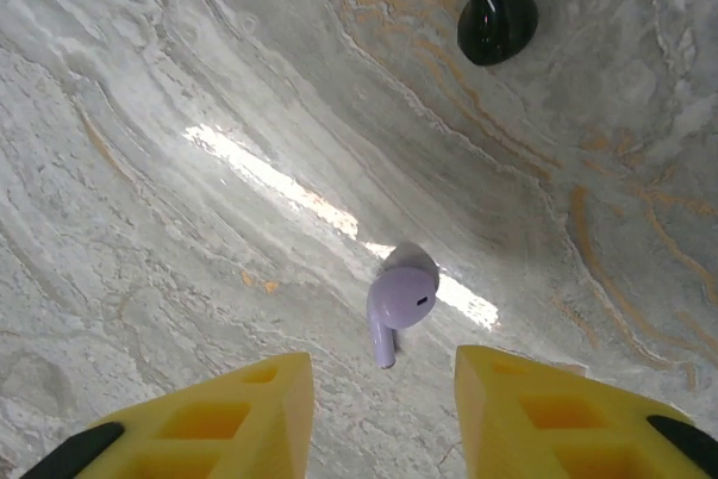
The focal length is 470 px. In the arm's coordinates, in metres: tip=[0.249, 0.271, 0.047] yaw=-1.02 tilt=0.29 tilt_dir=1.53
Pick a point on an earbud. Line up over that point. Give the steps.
Earbud: pixel (499, 19)
Going straight down, the gripper lands at: (404, 311)
Gap right in the picture ≈ 0.019 m
Gap up in the picture ≈ 0.067 m
Picture right, in the arm's axes = (cos(yaw), sin(yaw)) = (cos(-1.02), sin(-1.02)) = (0.523, -0.852)
Picture up, in the arm's axes = (-sin(yaw), cos(yaw)) = (0.852, 0.523)
Move = gap right * picture right + gap up * picture up = 0.019 * (0.523, -0.852) + 0.067 * (0.852, 0.523) = (0.067, 0.019) m
Goal = tip + move = (0.249, 0.271) + (0.067, 0.019) = (0.316, 0.290) m
Distance to move = sqrt(0.067^2 + 0.019^2) = 0.070 m
Lined up before the move (within 0.02 m)? 0.070 >= 0.02, so no
